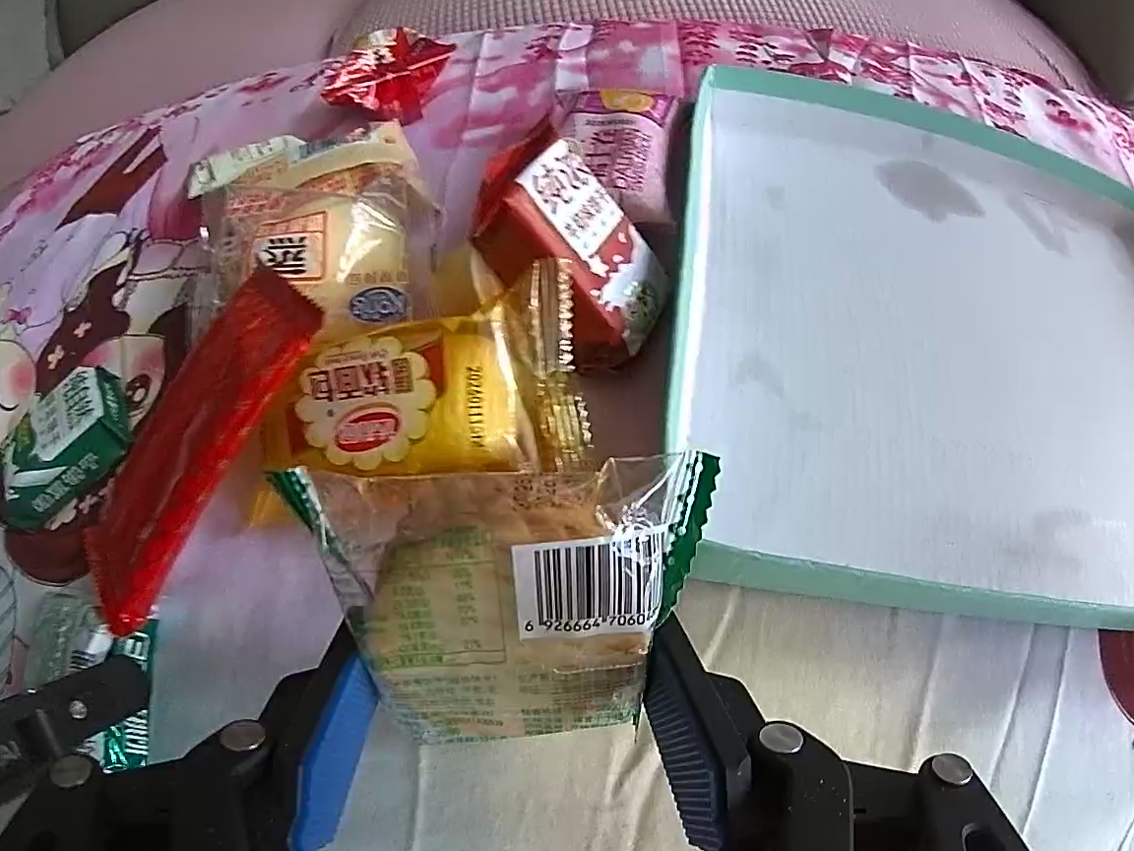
Question: Suppose a cable pulls the barcode at (604, 582) and the small red wrapper at (249, 351) toward the lens at the same speed. Does the small red wrapper at (249, 351) arrive first?
Answer: no

Question: Under the rule 'ignore the barcode at (604, 582) unless it is the nearer of it and the small red wrapper at (249, 351) to the lens', is the barcode at (604, 582) ignored?
Answer: no

Question: When the wrist drifts left in the image from above the barcode at (604, 582), is it going away from or toward the small red wrapper at (249, 351)?
Answer: toward

Question: To tow the small red wrapper at (249, 351) over to the barcode at (604, 582), which way should the robot drag it, left or right?
Answer: right

